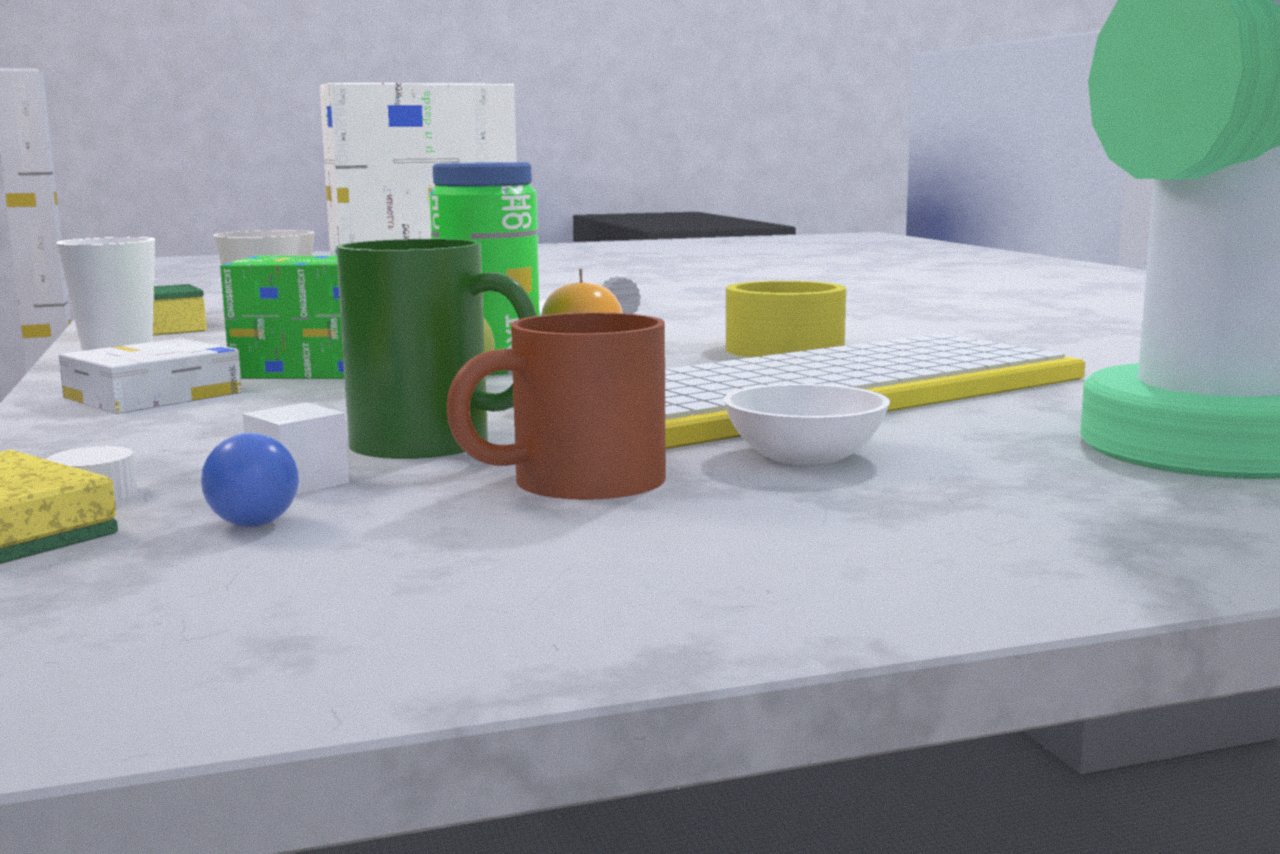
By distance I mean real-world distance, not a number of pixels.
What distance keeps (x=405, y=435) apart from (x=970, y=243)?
1954 mm

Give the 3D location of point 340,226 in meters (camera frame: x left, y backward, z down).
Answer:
(0.267, -1.130, -0.179)

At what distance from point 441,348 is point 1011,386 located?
1.222 feet

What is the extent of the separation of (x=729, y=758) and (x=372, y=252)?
1.147 feet

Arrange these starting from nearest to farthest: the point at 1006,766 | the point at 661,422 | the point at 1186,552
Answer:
the point at 1186,552, the point at 661,422, the point at 1006,766

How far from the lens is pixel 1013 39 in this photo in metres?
4.09

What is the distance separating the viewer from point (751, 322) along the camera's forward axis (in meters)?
0.93

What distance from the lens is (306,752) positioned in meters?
0.34

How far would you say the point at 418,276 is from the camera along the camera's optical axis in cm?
63.2

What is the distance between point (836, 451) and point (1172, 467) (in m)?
0.16

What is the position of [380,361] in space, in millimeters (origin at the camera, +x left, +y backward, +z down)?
(131, -642, -33)

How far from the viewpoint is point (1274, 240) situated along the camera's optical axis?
597 millimetres

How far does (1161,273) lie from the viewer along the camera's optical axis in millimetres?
628

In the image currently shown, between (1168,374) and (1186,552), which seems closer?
(1186,552)

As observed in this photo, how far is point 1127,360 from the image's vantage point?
0.91 metres

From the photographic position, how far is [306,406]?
0.61m

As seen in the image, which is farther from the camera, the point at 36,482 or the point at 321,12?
the point at 321,12
